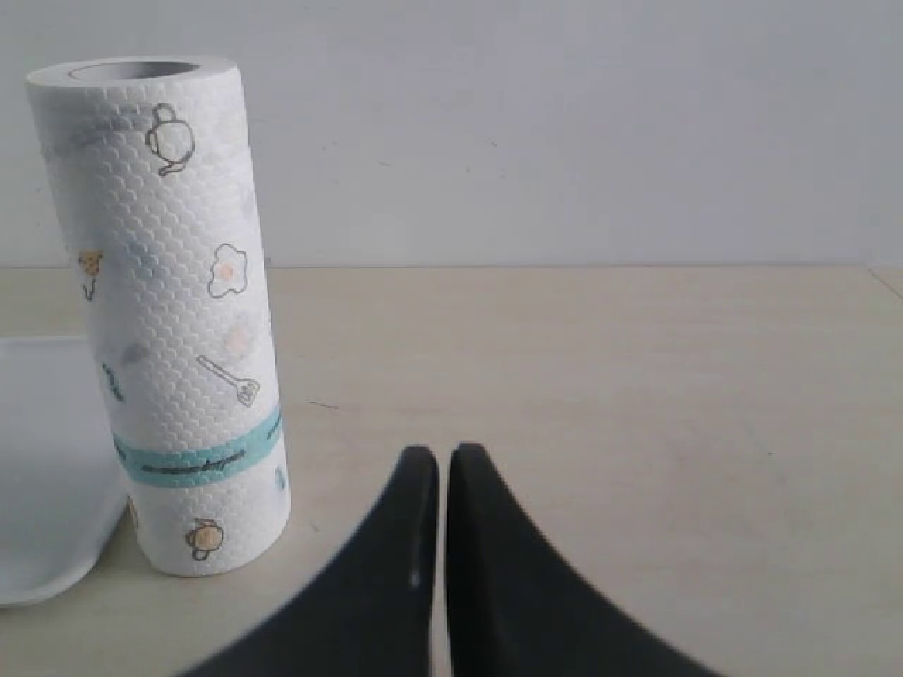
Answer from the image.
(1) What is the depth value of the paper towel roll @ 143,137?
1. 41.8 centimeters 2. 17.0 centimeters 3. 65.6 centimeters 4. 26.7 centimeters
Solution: 4.
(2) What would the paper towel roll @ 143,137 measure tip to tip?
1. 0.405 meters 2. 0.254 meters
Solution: 2.
